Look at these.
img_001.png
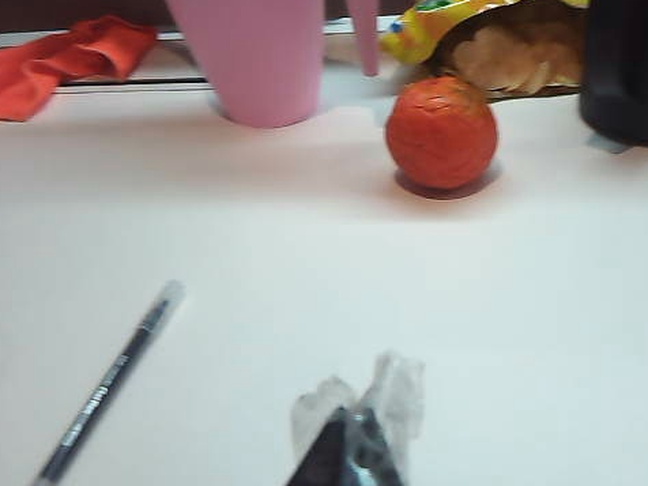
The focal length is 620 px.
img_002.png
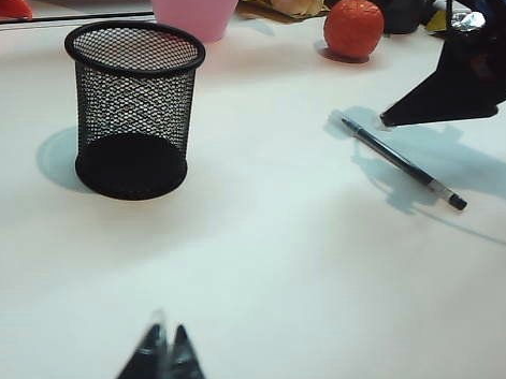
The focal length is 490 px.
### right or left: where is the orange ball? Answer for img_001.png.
Right

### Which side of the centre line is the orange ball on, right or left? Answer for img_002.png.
Right

